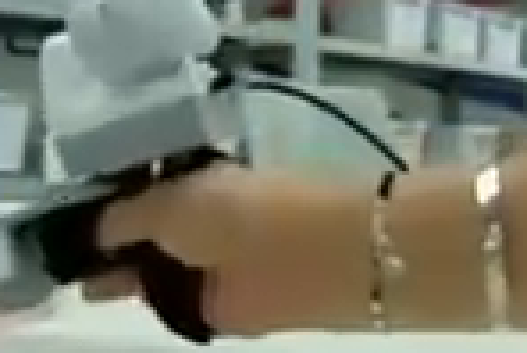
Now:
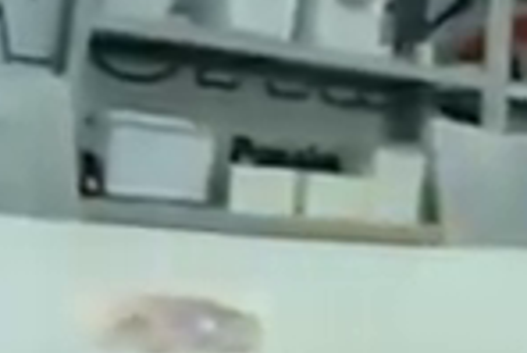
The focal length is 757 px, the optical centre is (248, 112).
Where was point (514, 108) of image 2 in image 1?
[326, 61]
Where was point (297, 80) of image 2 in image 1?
hidden
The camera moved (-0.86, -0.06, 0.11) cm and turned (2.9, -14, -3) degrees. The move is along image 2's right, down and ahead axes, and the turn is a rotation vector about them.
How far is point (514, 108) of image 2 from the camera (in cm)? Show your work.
Match in image 1: (326, 61)
Lens distortion: too large to triangulate
Depth ≈ 316.3 cm
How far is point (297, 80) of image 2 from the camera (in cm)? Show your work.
Match in image 1: hidden, so can't triangulate
Depth ≈ 306.2 cm
